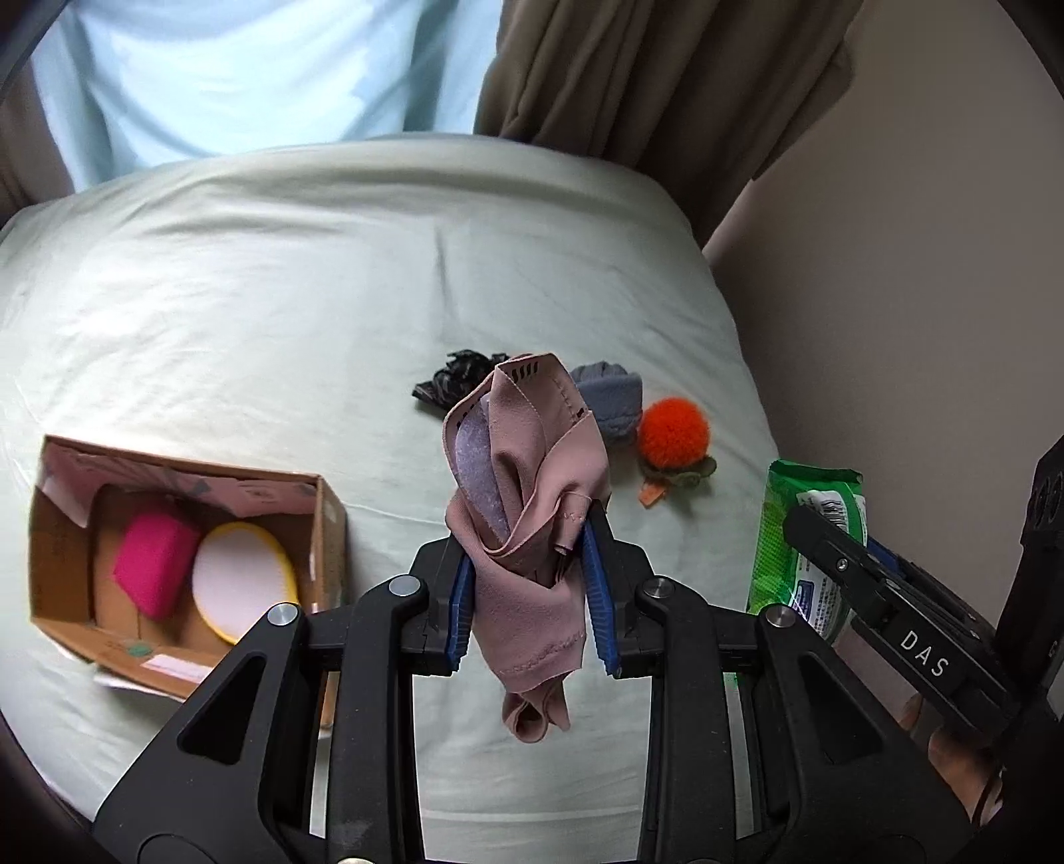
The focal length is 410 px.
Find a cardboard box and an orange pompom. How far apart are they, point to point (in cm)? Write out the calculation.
Cardboard box: at (219, 493), depth ≈ 23.2 cm
Orange pompom: at (673, 430), depth ≈ 35.6 cm
Gap across the image ≈ 36.0 cm
Depth gap = 35.6 - 23.2 = 12.4 cm
Straight-line distance = √(gap across the image² + depth gap²) = √(36.0² + 12.4²) = 38.1 cm
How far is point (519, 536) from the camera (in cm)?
9.7
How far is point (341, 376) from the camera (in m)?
0.359
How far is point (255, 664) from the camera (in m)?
0.049
